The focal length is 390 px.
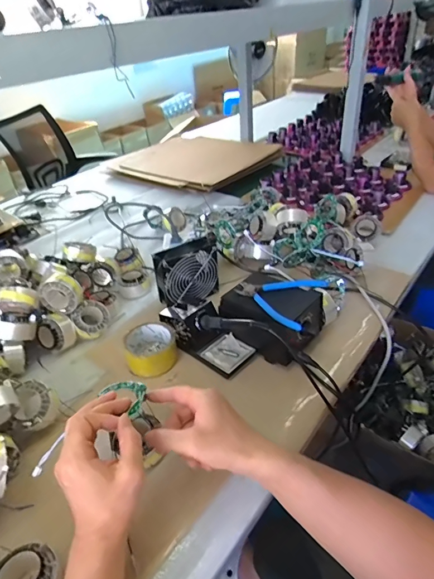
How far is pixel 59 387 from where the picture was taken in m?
0.645

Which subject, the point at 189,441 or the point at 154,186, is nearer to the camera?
the point at 189,441

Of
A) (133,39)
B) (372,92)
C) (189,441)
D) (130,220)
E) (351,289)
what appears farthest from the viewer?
(372,92)

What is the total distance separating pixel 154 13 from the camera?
0.857 meters

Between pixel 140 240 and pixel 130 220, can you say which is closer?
pixel 140 240

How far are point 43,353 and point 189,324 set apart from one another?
269 millimetres

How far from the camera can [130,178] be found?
1.427 meters

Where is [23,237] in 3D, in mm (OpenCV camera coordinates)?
(-541, -146, 1087)

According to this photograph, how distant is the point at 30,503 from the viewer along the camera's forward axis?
47.6cm

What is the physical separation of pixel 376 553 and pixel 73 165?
2.277 m

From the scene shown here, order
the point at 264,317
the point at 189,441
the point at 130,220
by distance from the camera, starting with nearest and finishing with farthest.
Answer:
1. the point at 189,441
2. the point at 264,317
3. the point at 130,220

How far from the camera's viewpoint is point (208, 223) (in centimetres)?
93.5

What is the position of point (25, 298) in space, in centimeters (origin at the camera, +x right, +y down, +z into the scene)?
(-32.9, 1.5, 66.6)

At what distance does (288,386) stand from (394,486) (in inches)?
16.82

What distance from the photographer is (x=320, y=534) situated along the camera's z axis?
1.381 ft

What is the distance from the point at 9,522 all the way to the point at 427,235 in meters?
1.115

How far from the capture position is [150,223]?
1.093 metres

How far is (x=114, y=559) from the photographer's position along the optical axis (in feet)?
1.168

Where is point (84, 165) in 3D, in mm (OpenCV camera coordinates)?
(-732, -686, 2146)

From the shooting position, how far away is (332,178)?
3.920ft

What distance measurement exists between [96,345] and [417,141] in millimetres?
1128

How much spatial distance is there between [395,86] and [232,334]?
1138mm

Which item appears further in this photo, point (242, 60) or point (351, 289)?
point (242, 60)
